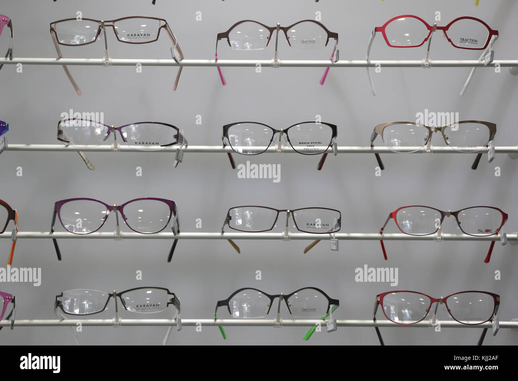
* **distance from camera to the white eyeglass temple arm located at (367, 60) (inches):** 27
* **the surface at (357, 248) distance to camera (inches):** 30
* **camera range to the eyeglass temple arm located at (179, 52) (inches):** 28
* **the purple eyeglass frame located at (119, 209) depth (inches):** 27
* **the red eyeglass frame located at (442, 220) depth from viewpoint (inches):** 27
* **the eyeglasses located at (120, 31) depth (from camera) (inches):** 28
